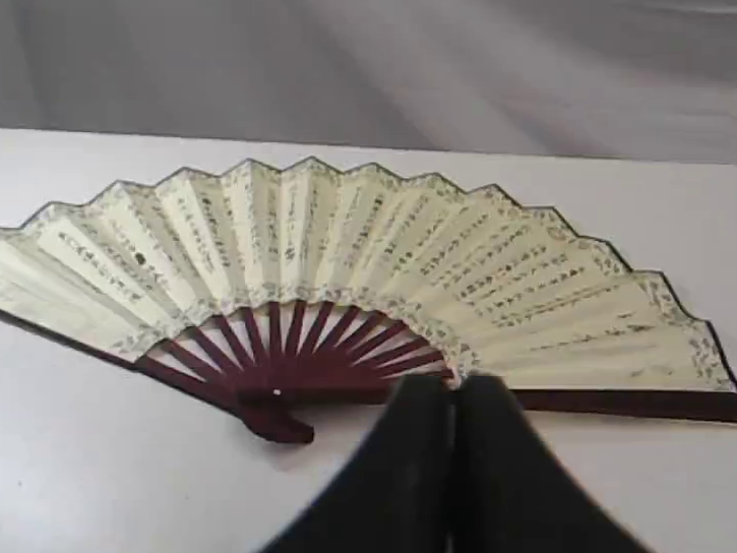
viewer distance to the point at (307, 133) = 173 cm
the fan located at (320, 261) depth from viewpoint = 71 cm
farther from lens, the point at (159, 18) or the point at (511, 378) = the point at (159, 18)
the point at (298, 352) depth (from camera) = 63 cm
the point at (713, 173) observed depth = 82 cm
the point at (329, 93) z-depth = 168 cm
the point at (26, 50) range from camera = 162 cm
